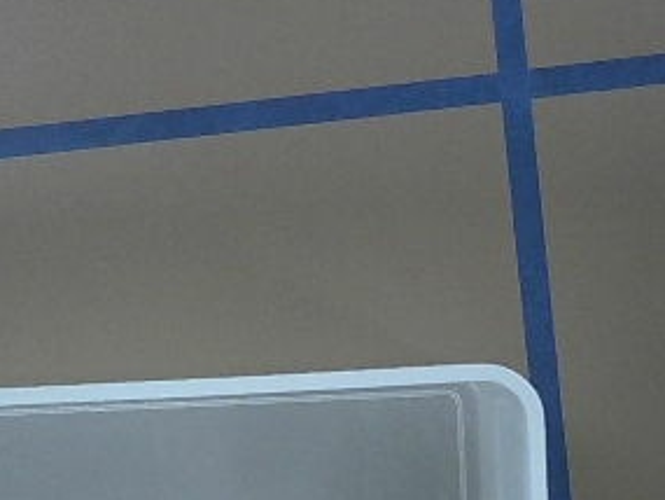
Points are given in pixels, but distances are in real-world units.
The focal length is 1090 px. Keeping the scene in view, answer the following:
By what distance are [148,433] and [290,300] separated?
0.067 meters

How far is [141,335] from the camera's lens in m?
0.375

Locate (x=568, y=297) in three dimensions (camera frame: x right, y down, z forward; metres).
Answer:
(0.080, 0.016, 0.365)

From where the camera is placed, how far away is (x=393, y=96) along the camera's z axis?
372mm

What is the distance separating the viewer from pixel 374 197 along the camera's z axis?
1.217ft

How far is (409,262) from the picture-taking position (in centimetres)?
36.9

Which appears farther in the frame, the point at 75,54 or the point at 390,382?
the point at 75,54

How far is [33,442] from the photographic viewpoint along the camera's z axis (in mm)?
375

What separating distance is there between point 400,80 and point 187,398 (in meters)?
0.130

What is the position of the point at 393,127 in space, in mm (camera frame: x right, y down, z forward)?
(21, -41, 371)

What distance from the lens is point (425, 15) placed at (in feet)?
1.220

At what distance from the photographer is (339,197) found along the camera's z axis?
0.372 meters

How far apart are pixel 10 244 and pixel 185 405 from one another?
0.082 meters

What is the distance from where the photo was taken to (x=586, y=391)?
36.3 centimetres

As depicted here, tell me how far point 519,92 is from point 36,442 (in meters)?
0.204

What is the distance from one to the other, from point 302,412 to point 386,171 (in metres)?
0.087

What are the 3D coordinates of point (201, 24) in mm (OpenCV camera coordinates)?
(-44, -76, 377)

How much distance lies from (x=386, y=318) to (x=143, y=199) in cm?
9.3

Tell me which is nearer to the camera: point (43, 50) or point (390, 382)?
point (390, 382)

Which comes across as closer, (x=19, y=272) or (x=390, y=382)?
(x=390, y=382)

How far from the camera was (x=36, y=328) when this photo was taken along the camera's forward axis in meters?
0.377
